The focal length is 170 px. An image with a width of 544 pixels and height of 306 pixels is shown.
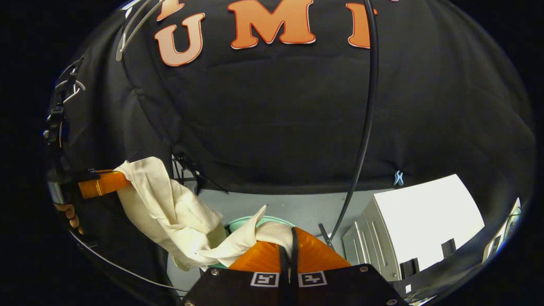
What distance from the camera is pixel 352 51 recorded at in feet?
1.968

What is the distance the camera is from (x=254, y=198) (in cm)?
130.4

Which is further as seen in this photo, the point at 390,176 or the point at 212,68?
the point at 390,176

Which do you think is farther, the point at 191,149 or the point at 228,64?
the point at 191,149

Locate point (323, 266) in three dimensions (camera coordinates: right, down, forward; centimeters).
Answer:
(3.0, 8.2, 7.8)

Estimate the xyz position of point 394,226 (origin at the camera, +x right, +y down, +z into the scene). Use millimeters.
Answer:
(388, 276, 373)

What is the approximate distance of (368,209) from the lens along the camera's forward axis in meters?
0.543

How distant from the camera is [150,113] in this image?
85.8 centimetres

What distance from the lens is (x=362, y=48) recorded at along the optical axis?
574mm

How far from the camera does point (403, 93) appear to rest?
0.693 metres

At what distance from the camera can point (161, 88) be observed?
0.803m

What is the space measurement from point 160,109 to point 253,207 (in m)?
1.060

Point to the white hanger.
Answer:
[133,17]

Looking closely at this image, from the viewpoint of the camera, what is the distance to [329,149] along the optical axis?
1.034 m

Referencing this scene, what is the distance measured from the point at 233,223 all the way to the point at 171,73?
37.62 inches

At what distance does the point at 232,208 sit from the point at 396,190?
1.140 meters

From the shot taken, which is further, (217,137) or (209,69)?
(217,137)

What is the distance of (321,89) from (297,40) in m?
0.317
